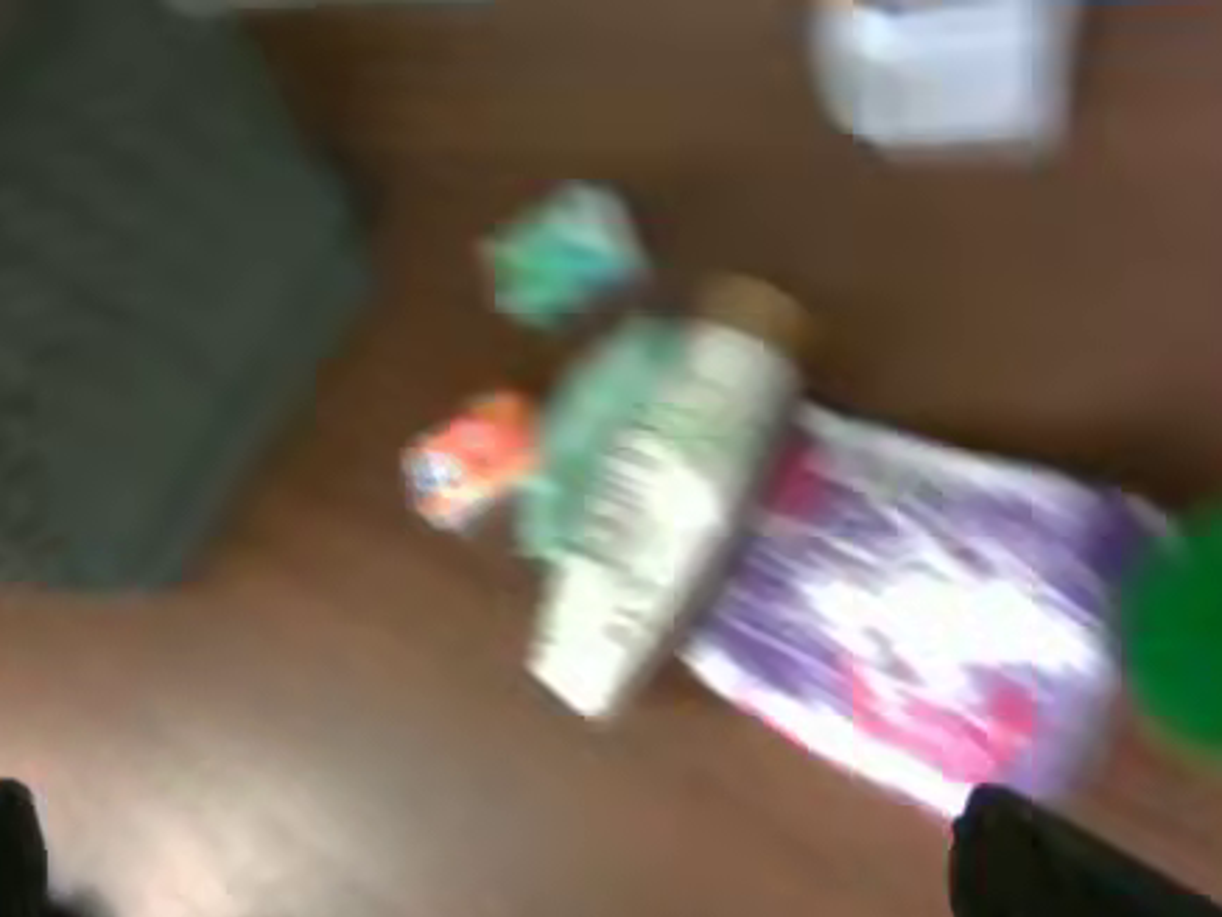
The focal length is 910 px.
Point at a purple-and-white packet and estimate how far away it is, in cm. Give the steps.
Pixel: (901, 633)
Edge pixels: (856, 770), (1009, 461)
Apparent size = √((1009 − 856)² + (770 − 461)²) = 345 px
Physical size ≈ 12.3 cm
Depth = focal length × physical size ÷ apparent size = 910 × 12.3 ÷ 345 = 32.4 cm
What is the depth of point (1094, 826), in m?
0.313
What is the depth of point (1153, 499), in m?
0.341
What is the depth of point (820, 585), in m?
0.338
